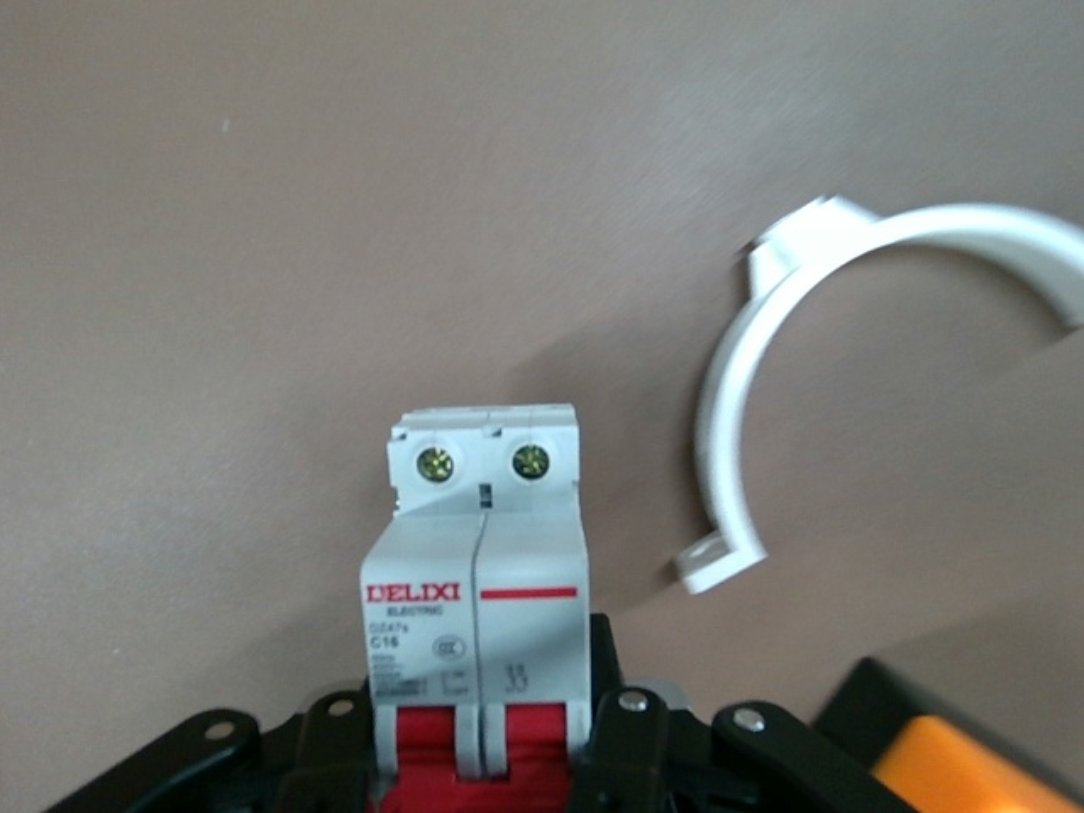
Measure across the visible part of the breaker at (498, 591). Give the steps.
Physical span ≈ 3.7 cm
Edges: (363, 597), (586, 588)
Span in the image = √((586 − 363)² + (597 − 588)²) = 223 px
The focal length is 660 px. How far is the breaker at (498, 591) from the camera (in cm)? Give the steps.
Depth = focal length × physical span / span in the image = 660 × 3.7 / 223 = 11.0 cm
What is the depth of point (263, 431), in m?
0.196
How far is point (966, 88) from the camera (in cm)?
17.7
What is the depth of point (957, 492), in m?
0.191
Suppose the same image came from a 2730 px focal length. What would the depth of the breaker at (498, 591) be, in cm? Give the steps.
Depth = focal length × physical span / span in the image = 2730 × 3.7 / 223 = 45.3 cm
